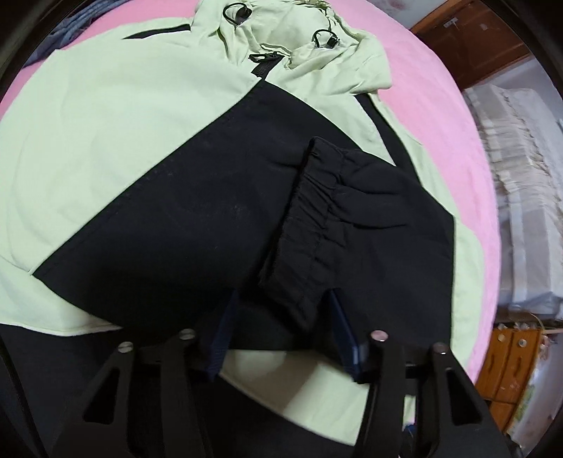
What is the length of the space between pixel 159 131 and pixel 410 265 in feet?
0.675

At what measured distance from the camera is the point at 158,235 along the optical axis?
0.100 metres

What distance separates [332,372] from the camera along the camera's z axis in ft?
0.426

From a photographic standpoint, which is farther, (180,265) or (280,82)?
(280,82)

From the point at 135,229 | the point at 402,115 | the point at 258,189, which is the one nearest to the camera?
the point at 135,229

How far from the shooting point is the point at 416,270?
0.156 meters

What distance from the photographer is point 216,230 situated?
0.112 metres

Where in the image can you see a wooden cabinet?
[510, 366]

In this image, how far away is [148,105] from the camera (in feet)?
0.339

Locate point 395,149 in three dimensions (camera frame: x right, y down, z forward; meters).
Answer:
(0.114, -0.090, 0.181)

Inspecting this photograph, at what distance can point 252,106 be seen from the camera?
132 mm

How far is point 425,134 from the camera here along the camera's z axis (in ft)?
0.797

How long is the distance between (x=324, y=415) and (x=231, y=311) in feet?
0.384

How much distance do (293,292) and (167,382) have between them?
0.251 feet

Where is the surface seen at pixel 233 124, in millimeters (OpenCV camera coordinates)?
(-32, -75, 126)

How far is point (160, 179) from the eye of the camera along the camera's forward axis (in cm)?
10.5

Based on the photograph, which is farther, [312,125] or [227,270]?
[312,125]

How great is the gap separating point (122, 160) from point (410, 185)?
0.709 ft
